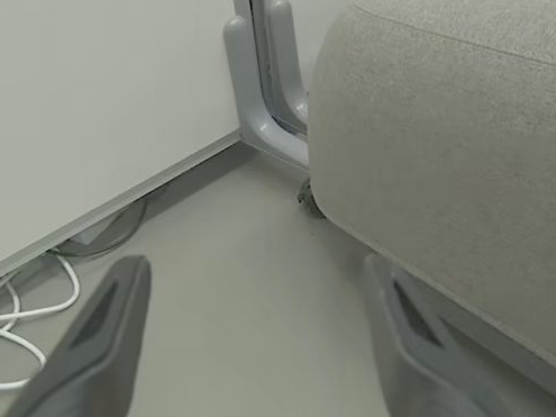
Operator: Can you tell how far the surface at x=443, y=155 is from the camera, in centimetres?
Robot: 42.2 centimetres
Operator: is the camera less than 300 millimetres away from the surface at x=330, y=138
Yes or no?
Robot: no
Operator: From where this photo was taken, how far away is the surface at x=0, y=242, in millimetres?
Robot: 657 millimetres
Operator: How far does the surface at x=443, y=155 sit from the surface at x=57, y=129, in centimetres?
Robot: 44.9 centimetres
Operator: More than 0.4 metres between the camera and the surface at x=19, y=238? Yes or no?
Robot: yes
